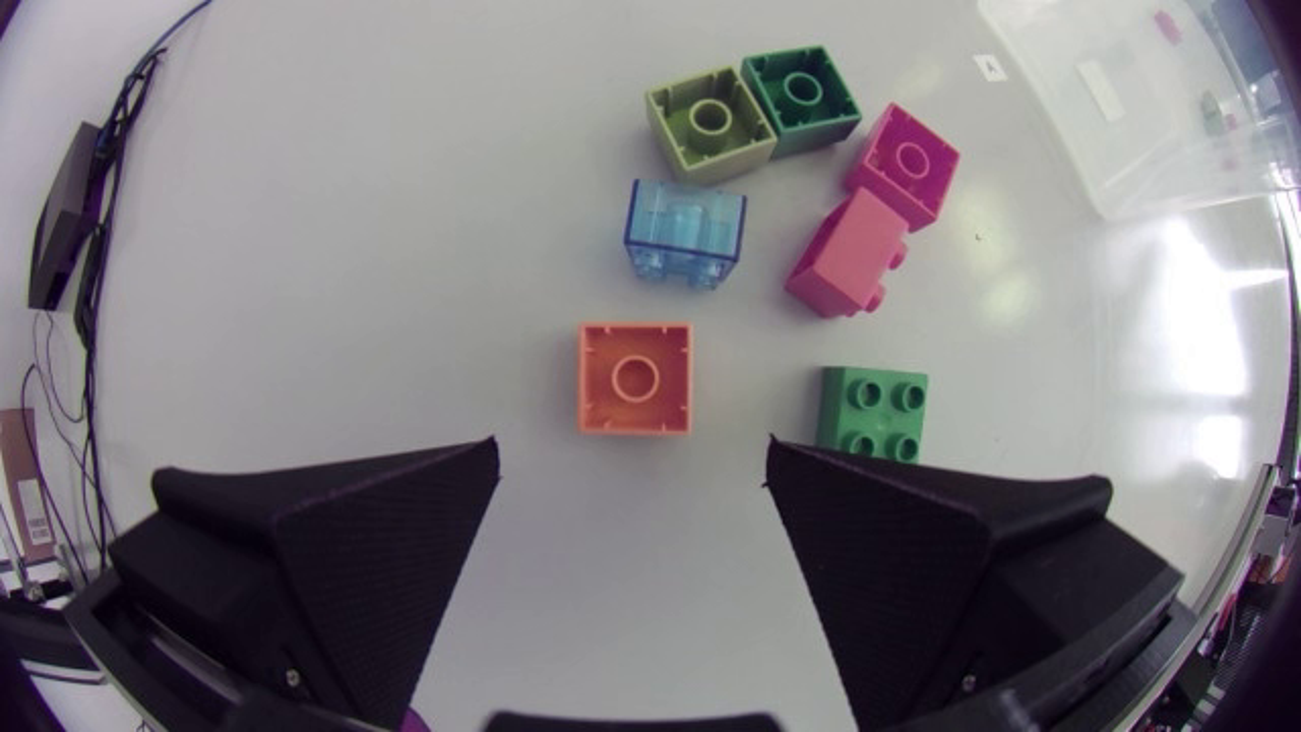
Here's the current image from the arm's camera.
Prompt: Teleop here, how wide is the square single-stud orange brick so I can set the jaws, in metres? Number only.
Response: 0.031

